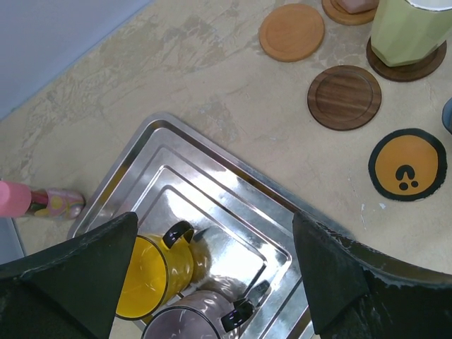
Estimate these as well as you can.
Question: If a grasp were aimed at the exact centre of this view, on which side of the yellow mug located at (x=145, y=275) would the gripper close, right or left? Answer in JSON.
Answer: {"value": "right"}

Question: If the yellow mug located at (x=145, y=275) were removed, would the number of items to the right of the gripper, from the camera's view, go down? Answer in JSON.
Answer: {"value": "no"}

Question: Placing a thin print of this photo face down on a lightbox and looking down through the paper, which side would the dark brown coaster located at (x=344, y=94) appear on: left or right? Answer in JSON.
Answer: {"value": "left"}

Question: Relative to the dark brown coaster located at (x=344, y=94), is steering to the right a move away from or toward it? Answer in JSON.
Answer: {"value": "toward"}

